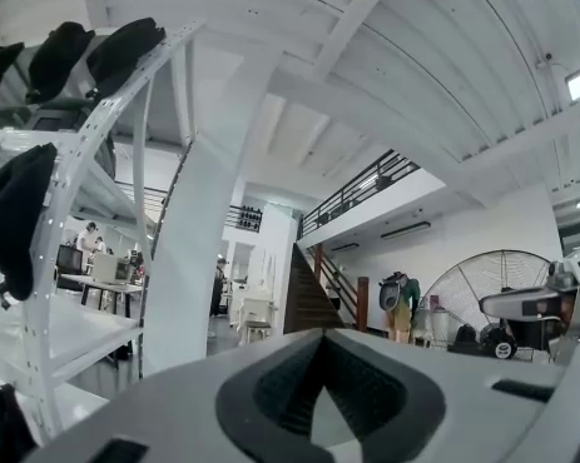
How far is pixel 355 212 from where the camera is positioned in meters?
3.71

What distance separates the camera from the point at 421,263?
3.10 metres

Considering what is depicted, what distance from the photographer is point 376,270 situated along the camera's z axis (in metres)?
4.20

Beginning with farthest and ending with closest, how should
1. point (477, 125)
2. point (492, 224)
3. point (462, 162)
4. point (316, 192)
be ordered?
point (316, 192) → point (492, 224) → point (462, 162) → point (477, 125)

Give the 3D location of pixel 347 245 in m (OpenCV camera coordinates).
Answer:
(1.610, 0.404, 5.091)

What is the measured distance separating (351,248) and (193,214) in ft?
16.52

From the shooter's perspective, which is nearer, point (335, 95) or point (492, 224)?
point (335, 95)

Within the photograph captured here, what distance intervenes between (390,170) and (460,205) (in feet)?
4.92

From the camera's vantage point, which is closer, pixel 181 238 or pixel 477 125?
pixel 181 238

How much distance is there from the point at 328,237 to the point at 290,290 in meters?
2.32

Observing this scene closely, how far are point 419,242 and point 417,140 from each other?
2.60 m

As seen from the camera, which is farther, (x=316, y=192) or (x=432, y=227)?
(x=316, y=192)

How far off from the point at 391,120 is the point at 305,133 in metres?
4.79

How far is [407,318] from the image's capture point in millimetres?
2061

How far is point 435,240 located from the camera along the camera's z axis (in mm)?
2909

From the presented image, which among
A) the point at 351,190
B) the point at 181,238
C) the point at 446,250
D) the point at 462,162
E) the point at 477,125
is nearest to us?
the point at 181,238

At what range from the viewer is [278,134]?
5762 millimetres

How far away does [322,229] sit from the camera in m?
5.04

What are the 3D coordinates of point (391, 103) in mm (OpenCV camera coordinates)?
(827, -1126, 1292)

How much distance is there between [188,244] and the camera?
2.141 ft

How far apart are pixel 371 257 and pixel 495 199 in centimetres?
304.5

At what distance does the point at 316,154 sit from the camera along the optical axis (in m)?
6.28

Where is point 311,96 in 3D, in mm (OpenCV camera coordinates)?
(125, -988, 1213)
